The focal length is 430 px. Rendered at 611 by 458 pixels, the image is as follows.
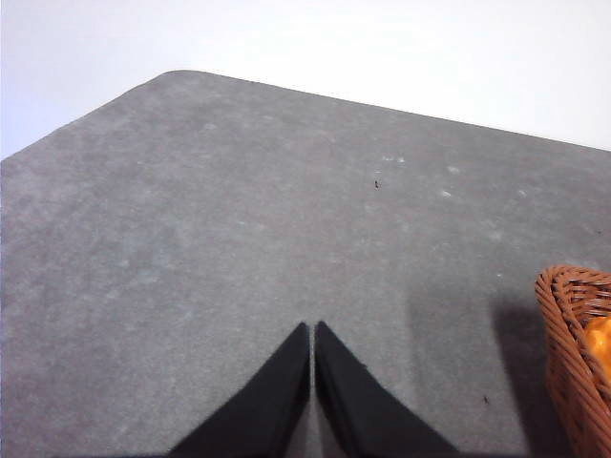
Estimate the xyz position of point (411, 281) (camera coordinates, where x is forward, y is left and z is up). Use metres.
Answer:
(0.351, -0.076, -0.043)

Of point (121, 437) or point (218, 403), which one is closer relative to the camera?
point (121, 437)

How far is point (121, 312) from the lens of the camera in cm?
27.8

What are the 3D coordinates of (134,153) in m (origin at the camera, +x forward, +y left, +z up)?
(0.457, 0.193, 0.079)

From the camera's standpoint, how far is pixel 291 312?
30.1 cm

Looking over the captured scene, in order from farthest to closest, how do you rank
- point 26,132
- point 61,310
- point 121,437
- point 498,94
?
point 26,132, point 498,94, point 61,310, point 121,437

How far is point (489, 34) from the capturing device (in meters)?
0.65

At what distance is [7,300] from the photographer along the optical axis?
0.27 m

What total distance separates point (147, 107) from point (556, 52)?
0.59 meters

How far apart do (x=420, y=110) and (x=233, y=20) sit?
332 mm

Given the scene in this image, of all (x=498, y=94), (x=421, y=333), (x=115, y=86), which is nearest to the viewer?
(x=421, y=333)

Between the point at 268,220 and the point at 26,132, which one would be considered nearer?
the point at 268,220

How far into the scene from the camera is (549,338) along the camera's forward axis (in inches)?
9.63

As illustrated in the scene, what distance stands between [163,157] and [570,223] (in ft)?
1.46

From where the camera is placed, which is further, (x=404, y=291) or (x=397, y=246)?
(x=397, y=246)

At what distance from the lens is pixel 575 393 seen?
20.7cm

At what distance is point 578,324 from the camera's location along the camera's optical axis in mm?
230

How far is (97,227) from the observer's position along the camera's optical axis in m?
0.34

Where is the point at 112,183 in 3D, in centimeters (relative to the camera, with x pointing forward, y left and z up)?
(40.1, 18.9, 4.1)

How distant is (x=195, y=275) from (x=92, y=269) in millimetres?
70

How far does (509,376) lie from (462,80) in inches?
21.09

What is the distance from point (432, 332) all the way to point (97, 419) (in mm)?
211

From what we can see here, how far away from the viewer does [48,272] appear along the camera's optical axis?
0.30 metres
